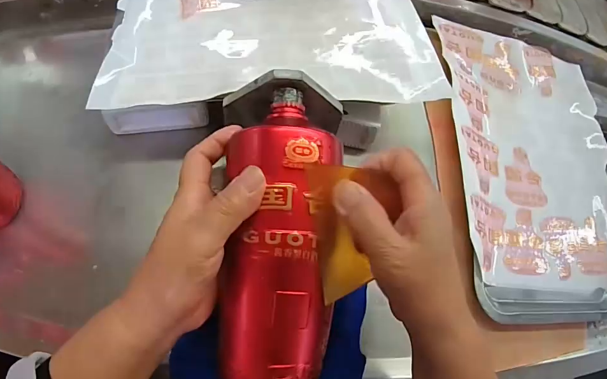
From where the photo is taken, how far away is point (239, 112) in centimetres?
32.0

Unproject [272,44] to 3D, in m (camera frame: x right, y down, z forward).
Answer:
(-0.026, -0.147, 0.381)

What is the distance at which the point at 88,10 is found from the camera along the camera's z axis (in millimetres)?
463

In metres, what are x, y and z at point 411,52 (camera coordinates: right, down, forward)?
(0.117, -0.139, 0.382)

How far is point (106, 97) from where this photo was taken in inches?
12.70

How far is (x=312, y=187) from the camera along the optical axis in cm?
24.5

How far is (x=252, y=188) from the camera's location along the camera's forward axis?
9.19 inches

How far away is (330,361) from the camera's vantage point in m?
0.292

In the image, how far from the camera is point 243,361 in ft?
0.791

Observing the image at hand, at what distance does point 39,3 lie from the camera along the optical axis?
16.42 inches

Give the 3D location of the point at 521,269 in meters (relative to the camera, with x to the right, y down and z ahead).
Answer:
(0.250, 0.083, 0.385)

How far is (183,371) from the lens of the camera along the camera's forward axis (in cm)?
29.2
